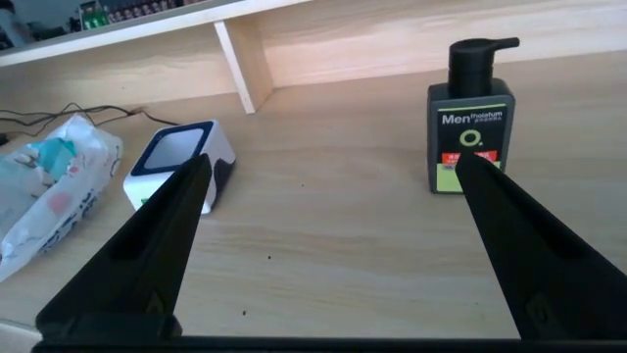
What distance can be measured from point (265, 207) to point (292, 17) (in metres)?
0.371

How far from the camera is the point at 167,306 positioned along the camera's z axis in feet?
0.278

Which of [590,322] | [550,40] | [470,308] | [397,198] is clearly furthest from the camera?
[550,40]

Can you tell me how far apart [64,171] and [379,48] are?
551 millimetres

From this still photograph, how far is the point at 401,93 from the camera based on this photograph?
50.0 cm

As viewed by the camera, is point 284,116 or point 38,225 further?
point 284,116

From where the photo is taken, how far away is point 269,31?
1.919 feet

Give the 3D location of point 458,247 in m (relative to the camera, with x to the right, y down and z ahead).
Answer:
(0.119, 0.055, 0.263)

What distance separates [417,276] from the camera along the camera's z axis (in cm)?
25.2

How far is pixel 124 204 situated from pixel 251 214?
0.201 metres

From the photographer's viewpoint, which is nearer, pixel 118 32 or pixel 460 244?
pixel 460 244

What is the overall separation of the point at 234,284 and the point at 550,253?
253 mm

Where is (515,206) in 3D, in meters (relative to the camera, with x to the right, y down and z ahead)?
(0.056, 0.007, 0.089)

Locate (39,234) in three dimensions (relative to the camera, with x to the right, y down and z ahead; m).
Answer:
(-0.310, 0.061, 0.362)

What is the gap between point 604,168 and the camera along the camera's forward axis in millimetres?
297

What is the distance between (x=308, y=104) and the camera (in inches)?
21.70

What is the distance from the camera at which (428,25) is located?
49.7cm

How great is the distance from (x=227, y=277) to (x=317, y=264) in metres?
0.083

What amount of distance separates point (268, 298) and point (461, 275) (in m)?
0.153

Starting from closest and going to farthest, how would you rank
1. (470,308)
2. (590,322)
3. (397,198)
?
(590,322), (470,308), (397,198)

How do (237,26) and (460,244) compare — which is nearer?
(460,244)

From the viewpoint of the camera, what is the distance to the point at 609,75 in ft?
1.341

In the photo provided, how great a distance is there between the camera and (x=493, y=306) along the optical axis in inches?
8.75
